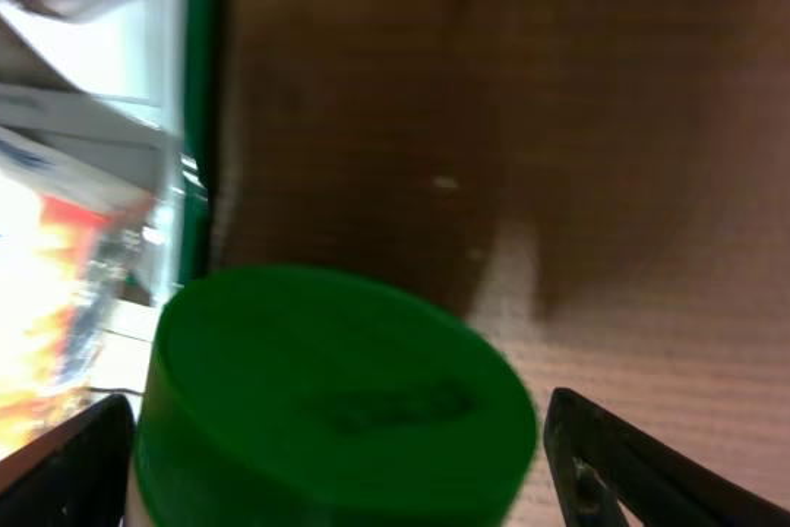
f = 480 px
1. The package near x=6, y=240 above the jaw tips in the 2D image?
yes
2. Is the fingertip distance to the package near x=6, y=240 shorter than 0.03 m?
no
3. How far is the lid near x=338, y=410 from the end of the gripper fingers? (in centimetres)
roughly 3.1 cm
